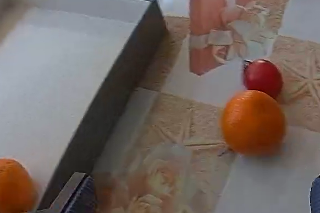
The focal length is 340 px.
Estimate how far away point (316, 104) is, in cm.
19.8
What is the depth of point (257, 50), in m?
0.227
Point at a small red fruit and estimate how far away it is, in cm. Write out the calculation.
Position in the image: (263, 79)
Opposite edges: (243, 69), (283, 83)
Apparent span = √((283 - 243)² + (83 - 69)²) = 42 px
Real span ≈ 2.5 cm
Distance = focal length · real span / apparent span = 340 · 2.5 / 42 = 20.2 cm
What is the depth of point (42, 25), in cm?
28.4
